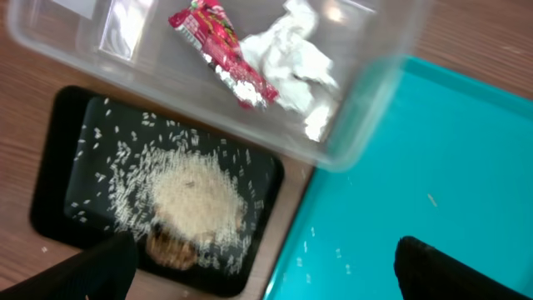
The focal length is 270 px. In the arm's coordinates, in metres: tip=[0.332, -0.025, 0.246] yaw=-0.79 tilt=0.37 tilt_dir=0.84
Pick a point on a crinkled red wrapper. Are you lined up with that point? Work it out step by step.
Crinkled red wrapper: pixel (202, 23)
Going straight down, the gripper lands at: (270, 161)
Offset right in the picture ≈ -0.071 m
Offset up in the picture ≈ 0.146 m
Picture right, in the arm's axes = (cos(yaw), sin(yaw)) = (cos(-0.79), sin(-0.79)) = (0.704, -0.710)
Picture up, in the arm's axes = (-sin(yaw), cos(yaw)) = (0.710, 0.704)
Move = offset right · picture right + offset up · picture up = -0.071 · (0.704, -0.710) + 0.146 · (0.710, 0.704) = (0.054, 0.153) m
Target = tip + move = (0.332, -0.025) + (0.054, 0.153) = (0.386, 0.128) m
Length of the move = √(0.054² + 0.153²) = 0.162 m
Lined up (within 0.02 m)? 0.162 ≥ 0.02, so no
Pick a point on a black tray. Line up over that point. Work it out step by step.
Black tray: pixel (69, 184)
Going straight down, the gripper lands at: (270, 161)
Offset right in the picture ≈ -0.262 m
Offset up in the picture ≈ -0.034 m
Picture right, in the arm's axes = (cos(yaw), sin(yaw)) = (cos(-0.79), sin(-0.79)) = (0.704, -0.710)
Picture up, in the arm's axes = (-sin(yaw), cos(yaw)) = (0.710, 0.704)
Move = offset right · picture right + offset up · picture up = -0.262 · (0.704, -0.710) + (-0.034) · (0.710, 0.704) = (-0.209, 0.162) m
Target = tip + move = (0.332, -0.025) + (-0.209, 0.162) = (0.123, 0.137) m
Length of the move = √((-0.209)² + 0.162²) = 0.264 m
Lined up already (within 0.02 m)? 0.264 ≥ 0.02, so no
